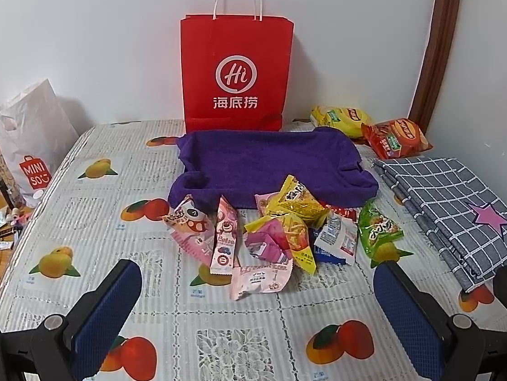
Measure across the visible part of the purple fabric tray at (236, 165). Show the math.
Actual size ≈ 32.0 cm
Edge pixels: (184, 171), (360, 166)
Apparent size = √((360 − 184)² + (171 − 166)²) = 176 px
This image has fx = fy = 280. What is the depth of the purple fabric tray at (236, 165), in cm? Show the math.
Depth = focal length × actual size / apparent size = 280 × 32.0 / 176 = 50.9 cm
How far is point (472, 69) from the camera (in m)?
0.54
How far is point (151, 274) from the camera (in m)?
0.33
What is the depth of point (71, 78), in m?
0.57
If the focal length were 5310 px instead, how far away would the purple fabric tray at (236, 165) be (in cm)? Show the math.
Depth = focal length × actual size / apparent size = 5310 × 32.0 / 176 = 965.5 cm
